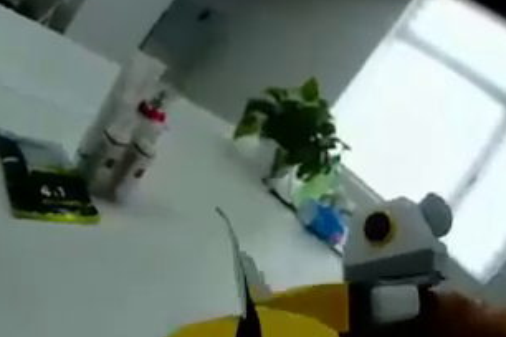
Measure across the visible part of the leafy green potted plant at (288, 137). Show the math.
Real span ≈ 37.6 cm
Endpoints: (266, 89), (308, 180)
Apparent span = √((308 - 266)² + (180 - 89)²) = 100 px
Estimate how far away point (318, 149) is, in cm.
118.7
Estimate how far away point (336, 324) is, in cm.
14.7
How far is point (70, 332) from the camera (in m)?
0.230
